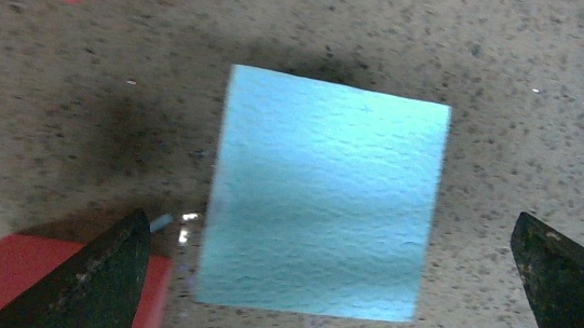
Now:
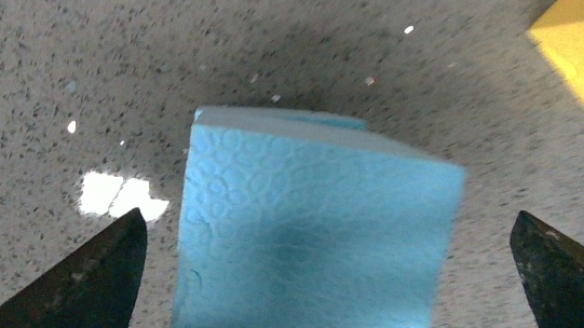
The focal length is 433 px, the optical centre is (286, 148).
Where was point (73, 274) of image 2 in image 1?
on the gripper
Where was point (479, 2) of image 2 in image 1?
out of view
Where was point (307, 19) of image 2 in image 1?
out of view
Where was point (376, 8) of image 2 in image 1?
out of view
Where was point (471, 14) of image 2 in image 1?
out of view
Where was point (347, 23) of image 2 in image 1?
out of view
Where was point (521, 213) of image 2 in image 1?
on the gripper
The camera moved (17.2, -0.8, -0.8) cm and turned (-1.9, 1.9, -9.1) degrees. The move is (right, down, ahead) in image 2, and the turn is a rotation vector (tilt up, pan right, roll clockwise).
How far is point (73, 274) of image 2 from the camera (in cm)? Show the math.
Match in image 1: it moves with the camera, so can't triangulate
Depth by eye ≈ 7.5 cm
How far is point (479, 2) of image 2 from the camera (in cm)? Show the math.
Match in image 1: out of view, so can't triangulate
Depth by eye ≈ 21.8 cm
